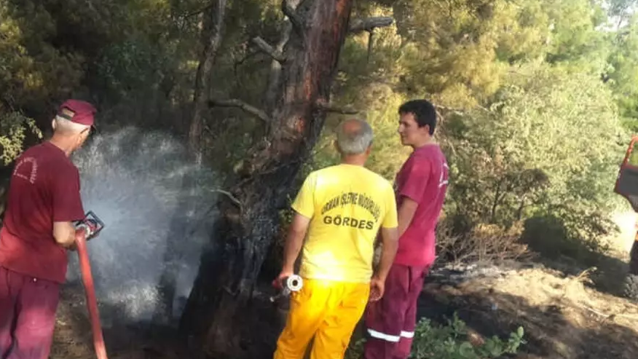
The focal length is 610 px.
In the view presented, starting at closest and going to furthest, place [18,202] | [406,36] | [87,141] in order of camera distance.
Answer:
[18,202], [87,141], [406,36]

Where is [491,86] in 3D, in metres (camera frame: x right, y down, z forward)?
(3.82, -2.07, 13.64)

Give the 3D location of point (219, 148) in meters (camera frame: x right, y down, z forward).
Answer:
(-1.82, -0.57, 11.10)

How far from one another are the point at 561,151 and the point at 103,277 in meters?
9.01

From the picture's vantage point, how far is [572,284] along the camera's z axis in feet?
30.8

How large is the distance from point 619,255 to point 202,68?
1012cm

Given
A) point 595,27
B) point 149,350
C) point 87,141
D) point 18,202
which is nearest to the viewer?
point 18,202

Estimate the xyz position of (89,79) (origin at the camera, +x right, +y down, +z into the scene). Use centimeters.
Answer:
(-424, -184, 1120)

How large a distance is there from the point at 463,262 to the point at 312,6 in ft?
20.7

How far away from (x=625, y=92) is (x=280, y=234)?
74.3 ft

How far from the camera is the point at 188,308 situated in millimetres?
7284

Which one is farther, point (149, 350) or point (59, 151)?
point (149, 350)

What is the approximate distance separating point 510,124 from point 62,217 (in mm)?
11126

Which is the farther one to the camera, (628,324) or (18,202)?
(628,324)

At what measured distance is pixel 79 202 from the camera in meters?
3.16

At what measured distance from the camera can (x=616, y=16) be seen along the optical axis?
49361 millimetres

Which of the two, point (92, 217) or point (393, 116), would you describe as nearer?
point (92, 217)

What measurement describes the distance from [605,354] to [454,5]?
532cm

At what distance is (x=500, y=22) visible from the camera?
13835 millimetres

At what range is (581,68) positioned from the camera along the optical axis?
2178 cm

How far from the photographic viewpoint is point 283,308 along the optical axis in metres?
7.52

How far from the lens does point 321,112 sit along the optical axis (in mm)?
5843

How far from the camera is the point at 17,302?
128 inches
